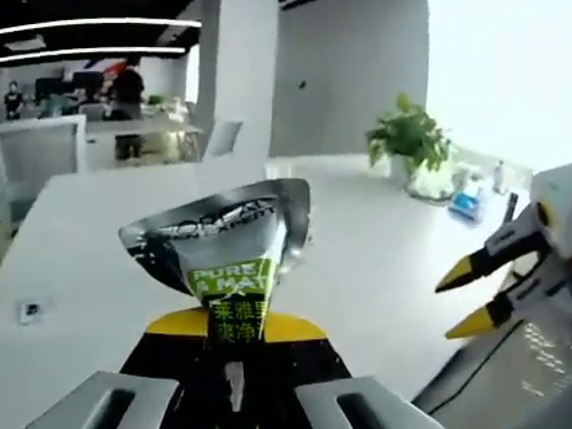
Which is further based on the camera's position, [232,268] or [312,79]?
[312,79]

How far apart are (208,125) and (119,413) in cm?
313.8

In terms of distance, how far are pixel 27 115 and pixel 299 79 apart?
500.3cm

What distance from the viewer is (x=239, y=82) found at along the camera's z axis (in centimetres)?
276.2

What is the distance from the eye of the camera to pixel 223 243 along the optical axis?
113mm

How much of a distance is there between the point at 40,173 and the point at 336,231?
1.174 m

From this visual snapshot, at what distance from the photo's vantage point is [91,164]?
1.904 meters

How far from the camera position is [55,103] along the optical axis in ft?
11.318

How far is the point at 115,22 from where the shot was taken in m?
3.481

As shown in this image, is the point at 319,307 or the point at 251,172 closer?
the point at 319,307

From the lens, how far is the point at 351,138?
306.8 centimetres

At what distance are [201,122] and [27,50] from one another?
4606mm

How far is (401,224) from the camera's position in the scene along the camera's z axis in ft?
2.465

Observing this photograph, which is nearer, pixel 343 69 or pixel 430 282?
pixel 430 282

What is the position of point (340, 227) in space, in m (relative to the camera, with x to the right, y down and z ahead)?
(0.138, 0.033, 0.708)

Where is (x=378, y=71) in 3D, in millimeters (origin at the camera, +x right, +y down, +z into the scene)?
(1026, -1442, 2609)

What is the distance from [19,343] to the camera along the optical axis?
8.65 inches
